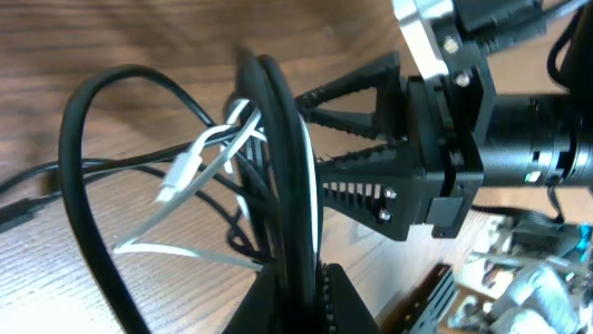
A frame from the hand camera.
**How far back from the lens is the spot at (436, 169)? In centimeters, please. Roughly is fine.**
approx. 17 cm

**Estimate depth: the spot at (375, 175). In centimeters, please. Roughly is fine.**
approx. 18 cm

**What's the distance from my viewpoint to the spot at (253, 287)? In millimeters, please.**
approx. 79 mm

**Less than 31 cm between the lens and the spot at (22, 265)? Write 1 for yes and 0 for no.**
1

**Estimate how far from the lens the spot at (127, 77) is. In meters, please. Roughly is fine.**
approx. 0.26 m

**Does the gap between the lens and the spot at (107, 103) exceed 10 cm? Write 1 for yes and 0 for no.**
1

